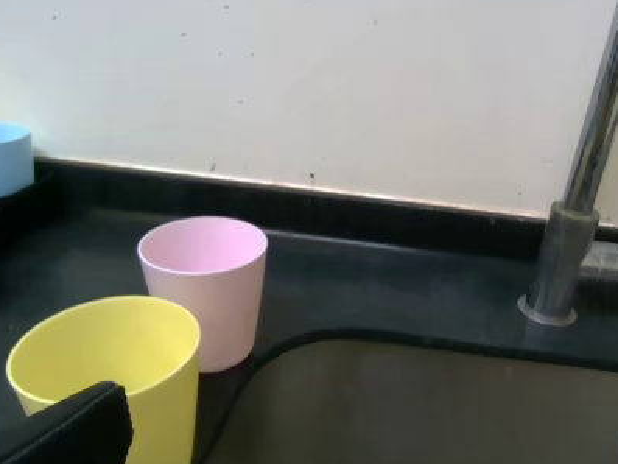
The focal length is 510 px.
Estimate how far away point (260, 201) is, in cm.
53.7
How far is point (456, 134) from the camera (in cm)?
50.9
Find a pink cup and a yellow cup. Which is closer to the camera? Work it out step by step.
Pink cup: pixel (203, 253), depth ≈ 36.5 cm
Yellow cup: pixel (120, 340), depth ≈ 27.1 cm
Comparison: 27.1 < 36.5
Closer to the camera: yellow cup
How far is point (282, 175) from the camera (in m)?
0.540
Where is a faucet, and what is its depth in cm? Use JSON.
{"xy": [573, 259], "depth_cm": 41.6}
